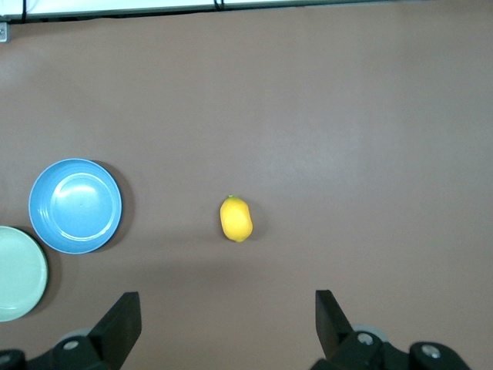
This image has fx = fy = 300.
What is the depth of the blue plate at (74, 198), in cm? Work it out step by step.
True size ≈ 19.6 cm
Opposite edges: (75, 159), (75, 253)
Size in pixels = 253 − 159 = 94 px
Distance = focal length × true size / size in pixels = 300 × 19.6 / 94 = 62.6 cm
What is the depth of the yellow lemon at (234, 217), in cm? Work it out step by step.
True size ≈ 9.2 cm
Opposite edges: (229, 195), (241, 241)
Size in pixels = √((241 − 229)² + (241 − 195)²) = 48 px
Distance = focal length × true size / size in pixels = 300 × 9.2 / 48 = 57.5 cm
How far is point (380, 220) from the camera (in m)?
0.60
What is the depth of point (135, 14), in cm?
63.6
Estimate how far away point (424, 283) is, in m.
0.59
